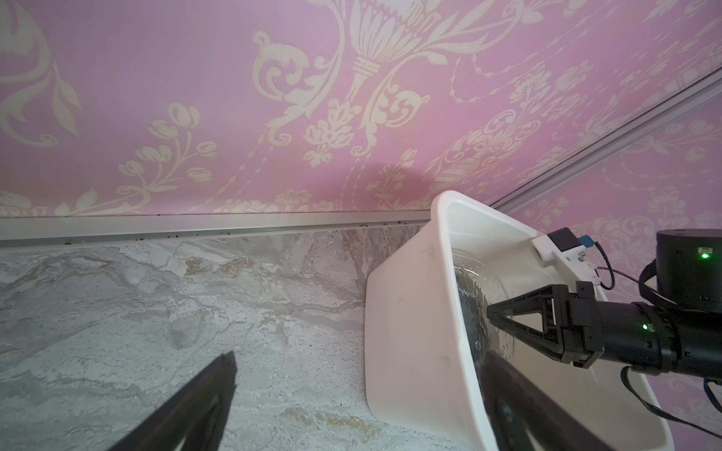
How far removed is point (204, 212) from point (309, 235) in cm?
13.7

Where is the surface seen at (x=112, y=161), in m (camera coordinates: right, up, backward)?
(-0.216, 0.050, -0.222)

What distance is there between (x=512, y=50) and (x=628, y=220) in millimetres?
513

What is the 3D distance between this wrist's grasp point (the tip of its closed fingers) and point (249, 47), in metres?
0.200

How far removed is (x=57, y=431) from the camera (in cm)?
18.9

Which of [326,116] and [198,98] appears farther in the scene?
[326,116]

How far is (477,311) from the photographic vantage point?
37.8cm

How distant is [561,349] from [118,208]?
0.488m

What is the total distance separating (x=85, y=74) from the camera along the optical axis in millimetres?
162

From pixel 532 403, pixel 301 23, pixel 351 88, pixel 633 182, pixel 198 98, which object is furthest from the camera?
pixel 633 182

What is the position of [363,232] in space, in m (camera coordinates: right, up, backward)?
(0.009, -0.018, -0.431)

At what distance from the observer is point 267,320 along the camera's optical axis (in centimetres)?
29.5

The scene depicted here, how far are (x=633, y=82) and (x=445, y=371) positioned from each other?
1.608 feet

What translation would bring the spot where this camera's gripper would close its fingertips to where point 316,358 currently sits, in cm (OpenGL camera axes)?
(-5.0, -10.3, -20.8)

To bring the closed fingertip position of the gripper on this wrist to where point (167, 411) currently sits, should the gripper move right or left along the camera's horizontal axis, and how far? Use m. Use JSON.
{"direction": "left", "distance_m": 0.051}

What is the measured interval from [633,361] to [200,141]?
1.506ft

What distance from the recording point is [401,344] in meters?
0.265

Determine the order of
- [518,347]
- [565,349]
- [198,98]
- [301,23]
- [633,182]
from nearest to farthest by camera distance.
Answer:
[301,23], [198,98], [565,349], [518,347], [633,182]

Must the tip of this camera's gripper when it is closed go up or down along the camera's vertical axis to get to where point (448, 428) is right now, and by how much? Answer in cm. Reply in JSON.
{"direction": "down", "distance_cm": 10.0}

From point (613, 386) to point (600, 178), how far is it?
1.381 feet

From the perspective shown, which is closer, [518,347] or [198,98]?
[198,98]

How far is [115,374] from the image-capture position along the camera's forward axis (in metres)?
0.216

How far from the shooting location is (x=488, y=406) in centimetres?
8.9

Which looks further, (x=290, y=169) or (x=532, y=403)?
(x=290, y=169)

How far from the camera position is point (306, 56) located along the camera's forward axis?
0.642ft

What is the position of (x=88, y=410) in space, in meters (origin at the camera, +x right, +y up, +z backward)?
(-0.214, -0.141, -0.201)

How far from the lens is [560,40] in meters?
0.260
